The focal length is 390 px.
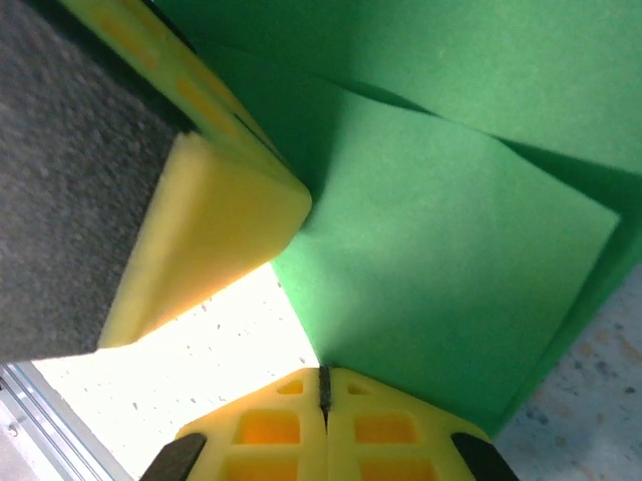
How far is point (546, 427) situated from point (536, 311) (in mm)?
24

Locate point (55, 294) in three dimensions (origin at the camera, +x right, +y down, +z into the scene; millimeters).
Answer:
(-32, 6, 46)

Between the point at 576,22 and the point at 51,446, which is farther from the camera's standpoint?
the point at 51,446

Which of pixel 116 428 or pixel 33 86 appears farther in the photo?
pixel 116 428

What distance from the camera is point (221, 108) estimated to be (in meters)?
0.060

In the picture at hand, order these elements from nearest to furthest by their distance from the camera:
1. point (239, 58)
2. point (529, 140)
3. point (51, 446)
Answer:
point (529, 140) < point (239, 58) < point (51, 446)

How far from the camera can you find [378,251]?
2.86 inches

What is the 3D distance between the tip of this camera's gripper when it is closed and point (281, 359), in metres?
0.016

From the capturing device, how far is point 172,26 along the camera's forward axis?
7.2 centimetres

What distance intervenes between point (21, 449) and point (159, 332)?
294 millimetres

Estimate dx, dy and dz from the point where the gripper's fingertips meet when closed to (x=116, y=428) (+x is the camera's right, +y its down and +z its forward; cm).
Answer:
(-10.2, 5.5, 9.7)

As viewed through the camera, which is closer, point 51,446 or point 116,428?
point 116,428

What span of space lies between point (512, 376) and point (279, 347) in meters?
0.055

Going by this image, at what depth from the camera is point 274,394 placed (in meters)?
0.076

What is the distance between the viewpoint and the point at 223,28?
7.7 centimetres

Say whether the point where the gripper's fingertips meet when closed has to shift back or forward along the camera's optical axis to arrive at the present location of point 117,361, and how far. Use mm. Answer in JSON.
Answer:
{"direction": "forward", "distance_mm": 69}

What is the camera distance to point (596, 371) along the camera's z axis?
6.0 centimetres

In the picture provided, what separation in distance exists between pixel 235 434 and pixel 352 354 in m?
0.029

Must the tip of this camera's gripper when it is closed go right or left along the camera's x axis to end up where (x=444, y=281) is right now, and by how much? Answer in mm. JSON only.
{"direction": "right", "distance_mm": 20}

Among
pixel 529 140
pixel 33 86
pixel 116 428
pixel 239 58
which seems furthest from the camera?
pixel 116 428

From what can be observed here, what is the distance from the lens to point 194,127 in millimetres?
43

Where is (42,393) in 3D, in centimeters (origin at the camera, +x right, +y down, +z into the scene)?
(-17.6, 9.4, 24.5)

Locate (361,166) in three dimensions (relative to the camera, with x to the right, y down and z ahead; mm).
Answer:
(7, -14, 69)

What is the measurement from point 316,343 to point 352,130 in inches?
1.86

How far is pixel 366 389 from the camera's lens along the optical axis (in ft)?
0.258

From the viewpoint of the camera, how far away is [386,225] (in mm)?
70

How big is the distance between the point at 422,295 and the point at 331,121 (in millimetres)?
35
